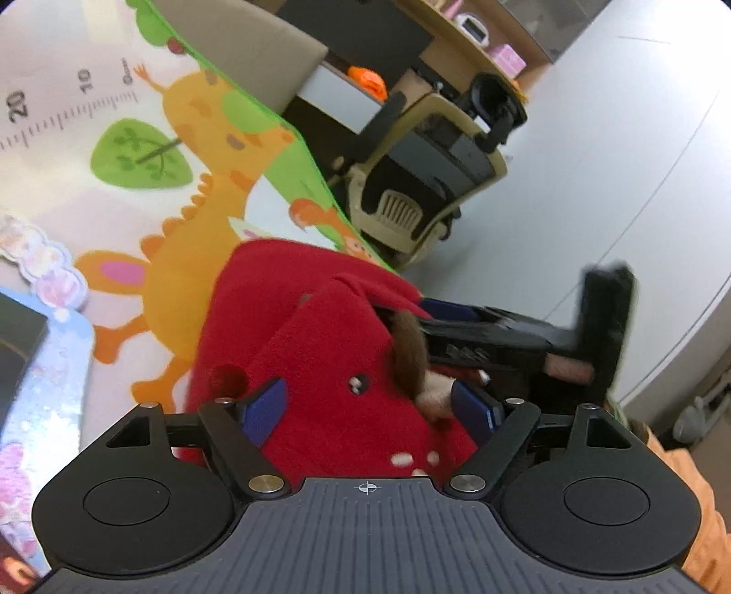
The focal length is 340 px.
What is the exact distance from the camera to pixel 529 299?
105.5cm

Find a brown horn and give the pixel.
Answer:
(407,352)

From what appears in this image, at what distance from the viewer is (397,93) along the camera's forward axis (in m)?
0.832

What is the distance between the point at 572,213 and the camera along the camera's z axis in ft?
3.323

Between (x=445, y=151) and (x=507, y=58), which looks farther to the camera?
(x=507, y=58)

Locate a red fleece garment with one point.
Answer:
(320,338)

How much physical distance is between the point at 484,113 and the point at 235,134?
0.752 meters

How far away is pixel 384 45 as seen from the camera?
4.264 ft

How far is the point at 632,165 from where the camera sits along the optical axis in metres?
0.830

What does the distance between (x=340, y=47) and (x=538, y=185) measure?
1081 millimetres

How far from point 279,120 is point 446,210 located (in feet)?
2.569

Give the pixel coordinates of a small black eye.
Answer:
(357, 383)

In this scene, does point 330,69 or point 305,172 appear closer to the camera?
point 305,172

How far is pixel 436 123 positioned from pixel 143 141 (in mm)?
850

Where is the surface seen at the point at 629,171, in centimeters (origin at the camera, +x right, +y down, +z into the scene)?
(89.1, -44.6, 83.6)

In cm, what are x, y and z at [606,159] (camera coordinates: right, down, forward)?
(87.3, -52.2, 93.5)

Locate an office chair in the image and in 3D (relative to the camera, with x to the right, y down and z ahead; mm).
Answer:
(425, 169), at (205, -462, 1116)

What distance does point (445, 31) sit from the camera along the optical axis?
134.1cm

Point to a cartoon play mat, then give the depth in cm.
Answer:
[137, 192], 27.6 cm

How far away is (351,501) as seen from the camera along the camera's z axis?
0.054 metres

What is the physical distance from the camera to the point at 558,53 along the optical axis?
52.15 inches
